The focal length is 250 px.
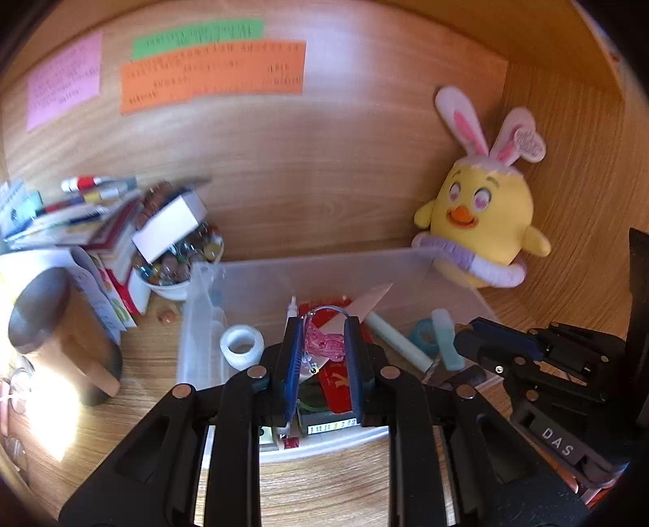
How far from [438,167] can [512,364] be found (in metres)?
0.32

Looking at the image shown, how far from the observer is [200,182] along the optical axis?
25.8cm

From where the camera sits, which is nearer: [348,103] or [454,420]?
[454,420]

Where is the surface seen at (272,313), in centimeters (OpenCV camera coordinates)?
(-5.6, 5.5, 25.8)

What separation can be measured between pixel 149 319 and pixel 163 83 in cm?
26.4

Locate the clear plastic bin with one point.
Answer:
(252, 276)

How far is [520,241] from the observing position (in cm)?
23.6

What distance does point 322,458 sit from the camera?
15.3cm

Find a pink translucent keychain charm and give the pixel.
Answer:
[325, 345]

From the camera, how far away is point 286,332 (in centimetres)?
10.4

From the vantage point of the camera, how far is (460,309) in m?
0.23

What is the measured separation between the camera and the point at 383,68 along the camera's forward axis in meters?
0.22

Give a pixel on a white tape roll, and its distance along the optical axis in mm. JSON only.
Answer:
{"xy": [242, 347], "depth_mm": 202}

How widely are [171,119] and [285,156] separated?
14.3cm

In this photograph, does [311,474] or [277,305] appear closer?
[311,474]

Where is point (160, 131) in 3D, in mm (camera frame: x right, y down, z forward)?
(-181, -145, 203)

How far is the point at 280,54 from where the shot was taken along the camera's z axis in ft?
0.62

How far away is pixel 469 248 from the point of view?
0.26 meters

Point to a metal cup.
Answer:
[61,337]

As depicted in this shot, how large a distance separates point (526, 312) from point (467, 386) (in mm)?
351
